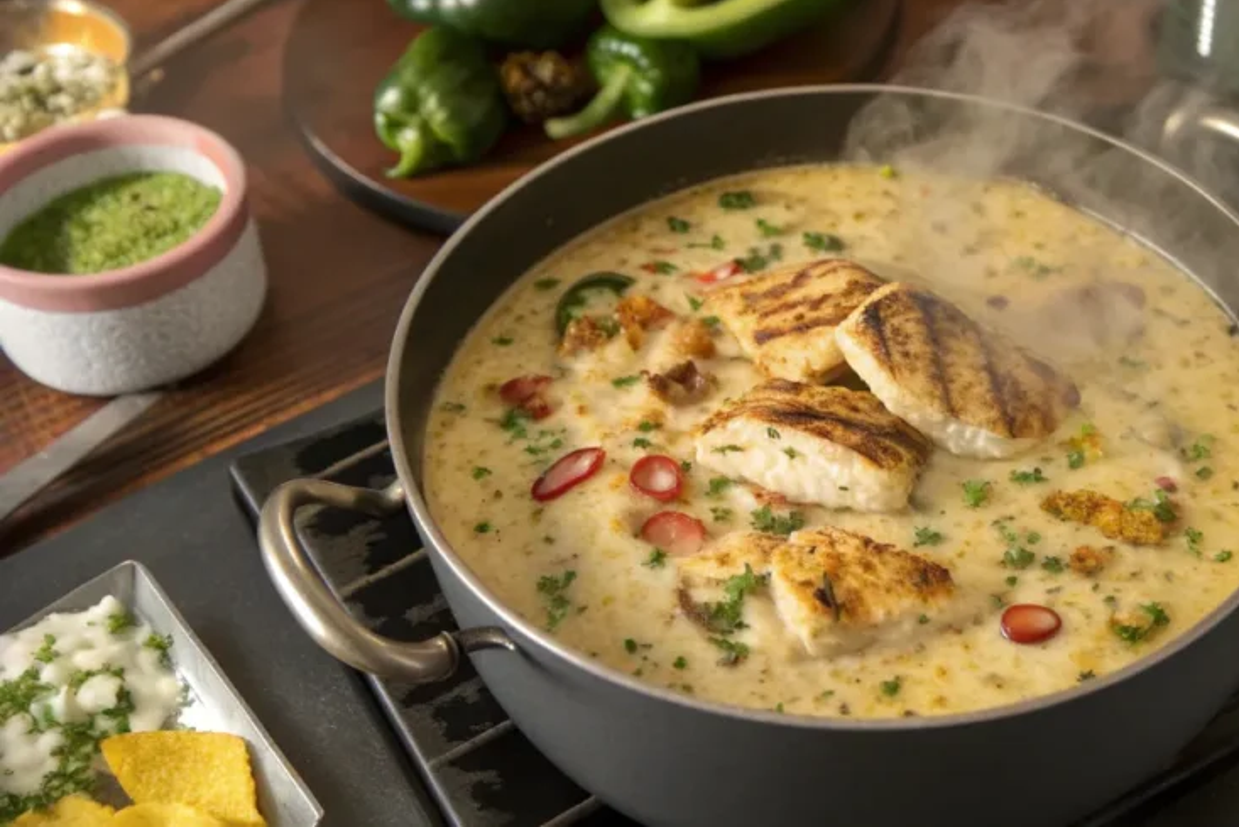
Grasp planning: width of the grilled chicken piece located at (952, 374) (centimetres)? 3.7
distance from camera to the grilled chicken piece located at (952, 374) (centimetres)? 79.8
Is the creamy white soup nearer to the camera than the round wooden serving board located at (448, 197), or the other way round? creamy white soup
